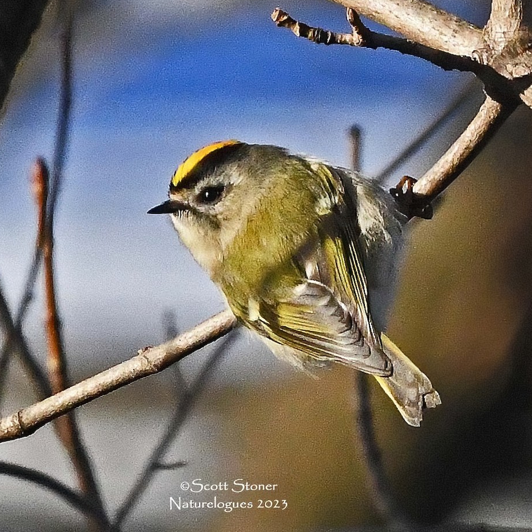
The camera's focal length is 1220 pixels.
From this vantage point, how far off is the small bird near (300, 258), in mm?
278 mm.

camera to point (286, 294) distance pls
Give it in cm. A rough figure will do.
28 cm.

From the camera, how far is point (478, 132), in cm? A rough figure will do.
25 cm.

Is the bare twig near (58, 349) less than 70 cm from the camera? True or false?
True.

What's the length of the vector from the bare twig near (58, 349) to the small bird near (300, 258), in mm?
59 mm.

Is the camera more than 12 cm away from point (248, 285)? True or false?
True.

